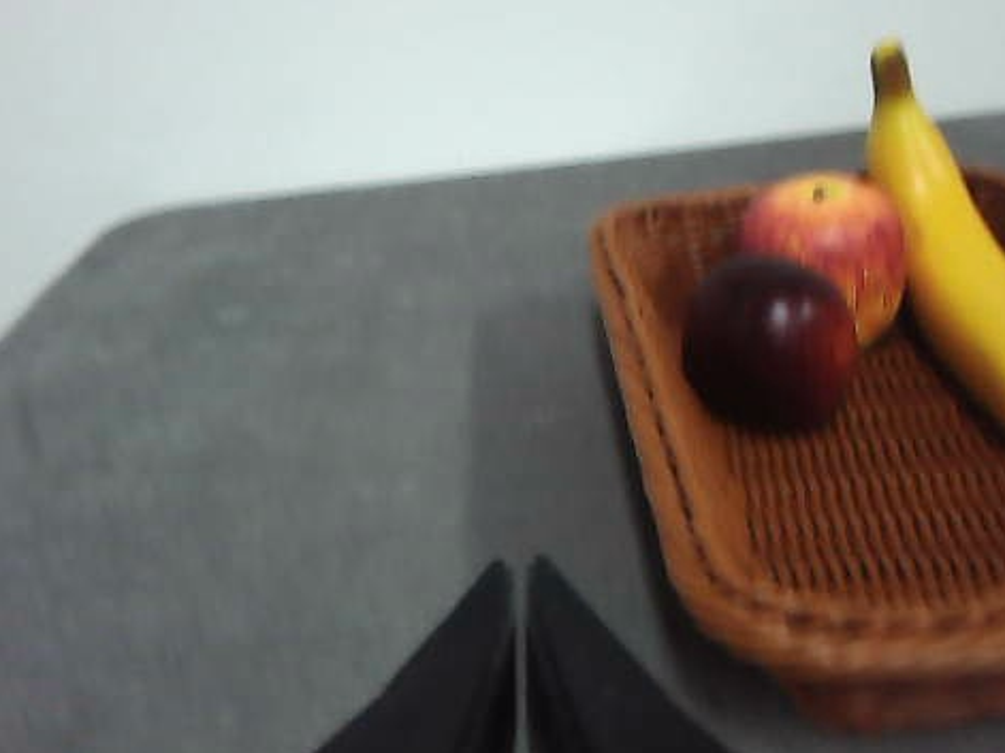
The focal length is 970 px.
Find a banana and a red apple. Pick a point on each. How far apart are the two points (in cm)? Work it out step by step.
Banana: at (976, 269), depth ≈ 37.9 cm
Red apple: at (831, 239), depth ≈ 38.0 cm
Difference in the image plane ≈ 5.7 cm
Depth difference = 38.0 - 37.9 = 0.1 cm
Straight-line distance = √(difference in the image plane² + depth difference²) = √(5.7² + 0.1²) = 5.7 cm
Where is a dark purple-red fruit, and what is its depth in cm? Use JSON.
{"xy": [773, 344], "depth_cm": 34.0}
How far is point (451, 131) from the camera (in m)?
0.720
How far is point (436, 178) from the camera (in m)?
0.735
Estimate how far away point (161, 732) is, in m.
0.284
